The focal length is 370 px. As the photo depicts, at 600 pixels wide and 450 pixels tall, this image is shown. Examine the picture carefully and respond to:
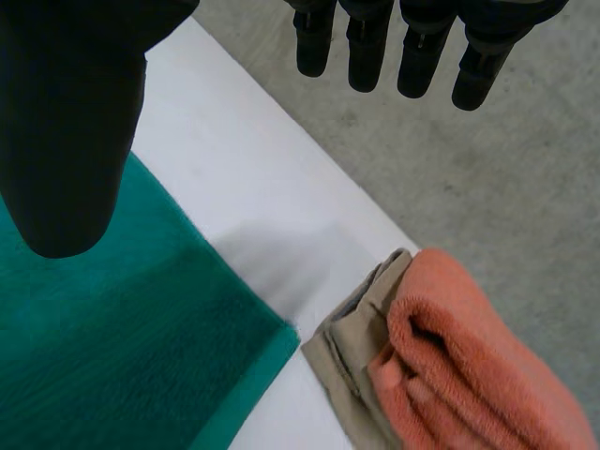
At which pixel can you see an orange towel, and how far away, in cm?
(469,367), 21.5 cm

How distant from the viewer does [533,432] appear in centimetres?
20.1

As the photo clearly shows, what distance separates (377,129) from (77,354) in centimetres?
55.3

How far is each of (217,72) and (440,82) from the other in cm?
34.8

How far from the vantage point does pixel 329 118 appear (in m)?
0.65

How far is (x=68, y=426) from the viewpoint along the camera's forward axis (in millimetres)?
166

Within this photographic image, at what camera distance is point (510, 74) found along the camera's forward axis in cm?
53.0

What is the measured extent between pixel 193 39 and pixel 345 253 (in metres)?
0.45

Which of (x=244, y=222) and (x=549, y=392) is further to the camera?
(x=244, y=222)

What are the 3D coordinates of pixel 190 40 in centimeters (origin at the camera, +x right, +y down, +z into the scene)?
(-17.4, -29.8, 60.3)

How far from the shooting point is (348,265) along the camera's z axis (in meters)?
0.43

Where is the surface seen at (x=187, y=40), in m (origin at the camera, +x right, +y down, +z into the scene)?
(-0.177, -0.292, 0.592)

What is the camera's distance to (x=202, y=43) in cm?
63.6

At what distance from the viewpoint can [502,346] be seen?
23.3 centimetres

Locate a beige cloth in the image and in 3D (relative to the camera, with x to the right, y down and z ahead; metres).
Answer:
(356, 367), at (0.043, 0.103, 0.261)

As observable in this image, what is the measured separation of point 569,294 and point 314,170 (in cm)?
45.0

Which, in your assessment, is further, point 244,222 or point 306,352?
point 244,222

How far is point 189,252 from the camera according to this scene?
0.932 feet

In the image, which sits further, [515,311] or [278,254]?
[515,311]
